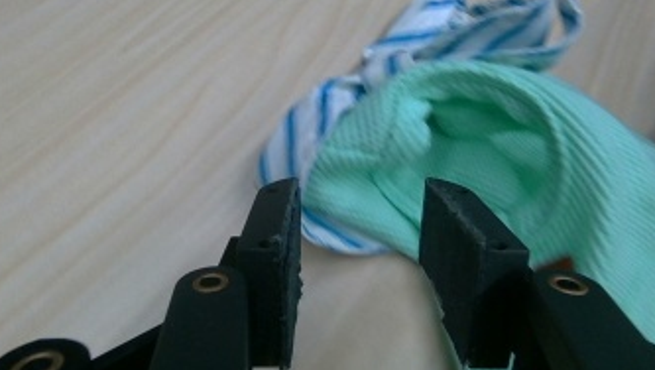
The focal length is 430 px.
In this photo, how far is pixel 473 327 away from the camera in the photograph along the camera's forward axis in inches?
3.03

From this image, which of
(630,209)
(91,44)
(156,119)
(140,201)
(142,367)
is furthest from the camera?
(91,44)

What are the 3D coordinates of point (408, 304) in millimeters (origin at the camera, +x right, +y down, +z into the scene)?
(29, 43, 154)

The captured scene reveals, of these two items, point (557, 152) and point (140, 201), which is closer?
point (557, 152)

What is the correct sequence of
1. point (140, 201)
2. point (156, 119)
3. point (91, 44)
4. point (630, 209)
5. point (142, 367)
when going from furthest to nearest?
point (91, 44)
point (156, 119)
point (140, 201)
point (630, 209)
point (142, 367)

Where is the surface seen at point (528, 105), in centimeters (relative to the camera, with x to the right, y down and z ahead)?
(7.1, -2.8, 15.2)

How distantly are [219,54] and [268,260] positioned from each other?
162 millimetres

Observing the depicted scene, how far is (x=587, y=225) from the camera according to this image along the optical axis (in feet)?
0.461

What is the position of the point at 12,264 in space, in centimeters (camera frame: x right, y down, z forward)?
(-11.5, 2.9, 15.4)

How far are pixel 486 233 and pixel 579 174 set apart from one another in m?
0.087

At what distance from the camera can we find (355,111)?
163 millimetres

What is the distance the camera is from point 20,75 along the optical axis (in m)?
0.198

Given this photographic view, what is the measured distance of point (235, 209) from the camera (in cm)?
17.0

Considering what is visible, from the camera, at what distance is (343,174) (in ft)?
0.537

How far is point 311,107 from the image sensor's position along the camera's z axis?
0.559 feet

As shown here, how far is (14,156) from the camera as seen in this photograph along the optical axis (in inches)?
6.94

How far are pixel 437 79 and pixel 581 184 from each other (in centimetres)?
6.1

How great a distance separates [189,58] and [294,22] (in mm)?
57

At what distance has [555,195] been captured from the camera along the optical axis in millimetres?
148

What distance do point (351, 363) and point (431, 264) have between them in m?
0.064

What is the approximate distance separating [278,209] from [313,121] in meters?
0.083

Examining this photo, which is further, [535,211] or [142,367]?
[535,211]
